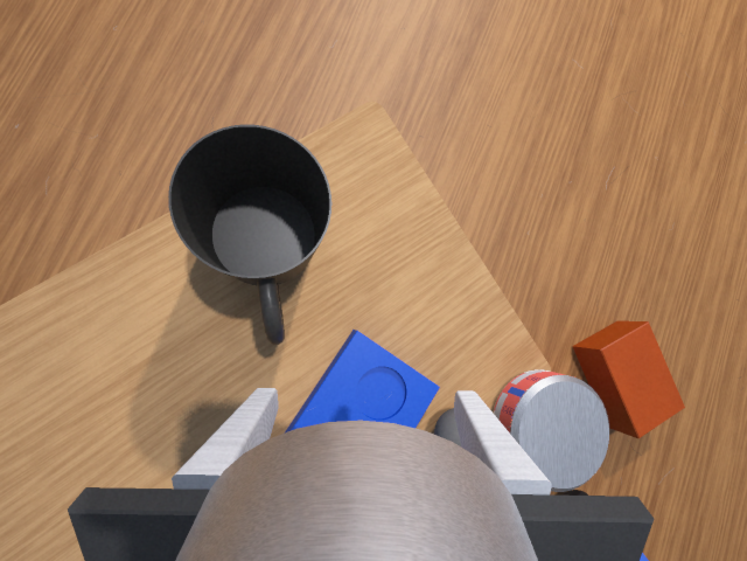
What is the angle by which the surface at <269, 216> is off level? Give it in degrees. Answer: 0
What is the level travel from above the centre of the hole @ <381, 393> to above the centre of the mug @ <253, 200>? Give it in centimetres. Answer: 14.1
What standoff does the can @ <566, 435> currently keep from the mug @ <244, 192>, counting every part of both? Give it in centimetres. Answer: 17.5
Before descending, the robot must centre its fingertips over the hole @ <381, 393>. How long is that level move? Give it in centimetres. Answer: 5.0
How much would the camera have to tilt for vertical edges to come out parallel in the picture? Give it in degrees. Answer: 77
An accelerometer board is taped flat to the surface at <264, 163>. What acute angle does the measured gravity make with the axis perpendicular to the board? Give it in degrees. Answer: 89
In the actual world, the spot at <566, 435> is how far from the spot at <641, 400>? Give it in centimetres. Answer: 7.5
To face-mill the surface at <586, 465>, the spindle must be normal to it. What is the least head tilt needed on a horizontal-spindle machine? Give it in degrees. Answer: 90
